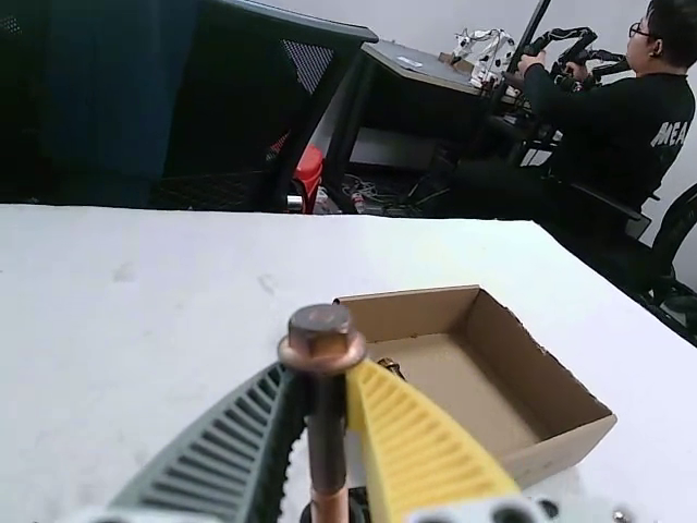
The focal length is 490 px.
Relative to the camera, the spot at pixel (159, 211) sits at a depth of 0.463 m.
From the viewpoint of this photo, the spot at pixel (632, 238) is 1.616 m away.
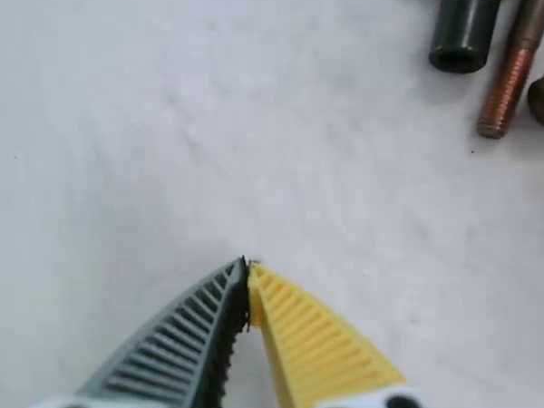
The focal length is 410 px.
Relative to the camera, the spot at pixel (104, 117) sits at a depth of 0.191 m.
From the viewpoint of this photo, the spot at pixel (461, 105) is 0.138 m away.
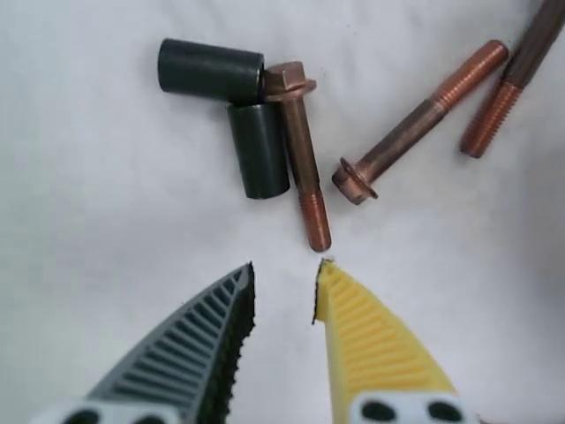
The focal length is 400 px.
Relative to the camera, the spot at pixel (214, 137) sits at a depth of 0.159 m.
From the viewpoint of this photo, the spot at pixel (183, 123) is 0.157 m away.
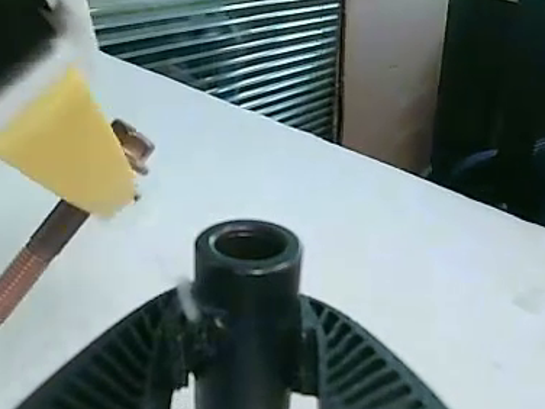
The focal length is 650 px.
Relative to the camera, the spot at pixel (158, 354) sits at a depth of 0.109 m.
From the viewpoint of this photo, the spot at pixel (416, 261) is 0.398 m away.
